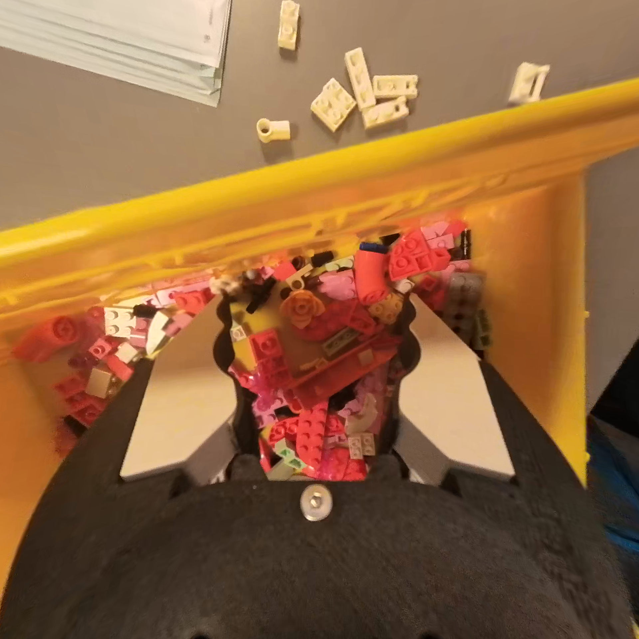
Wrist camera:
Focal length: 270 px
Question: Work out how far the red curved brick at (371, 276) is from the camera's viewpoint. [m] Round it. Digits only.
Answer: 0.14

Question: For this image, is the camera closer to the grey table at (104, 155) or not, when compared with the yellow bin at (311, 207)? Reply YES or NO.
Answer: NO

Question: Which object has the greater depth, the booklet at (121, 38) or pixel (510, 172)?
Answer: booklet at (121, 38)

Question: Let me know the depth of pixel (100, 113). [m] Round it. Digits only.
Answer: 0.13

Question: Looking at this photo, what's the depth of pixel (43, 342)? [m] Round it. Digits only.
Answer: 0.13

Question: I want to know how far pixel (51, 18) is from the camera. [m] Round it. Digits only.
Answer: 0.12

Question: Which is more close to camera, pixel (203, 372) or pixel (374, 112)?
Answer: pixel (203, 372)

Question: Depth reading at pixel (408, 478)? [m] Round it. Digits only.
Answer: 0.07

